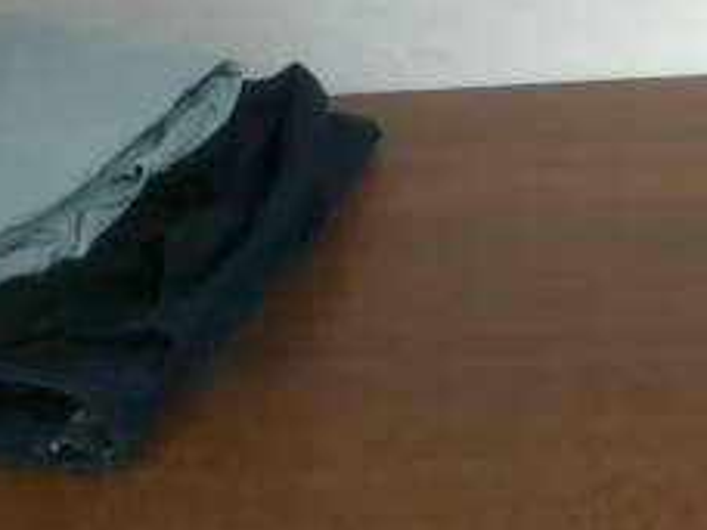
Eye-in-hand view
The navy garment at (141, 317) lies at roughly 37.4 centimeters from the camera.
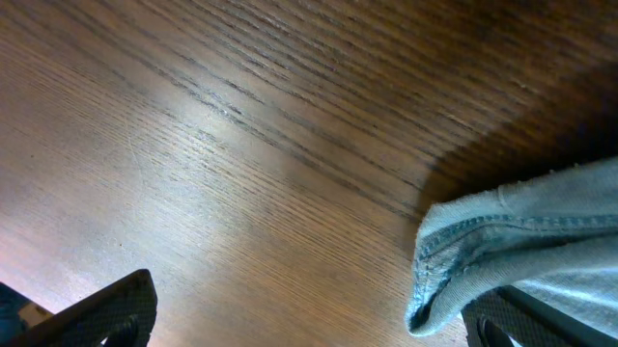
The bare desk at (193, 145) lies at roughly 11.1 centimeters from the camera.
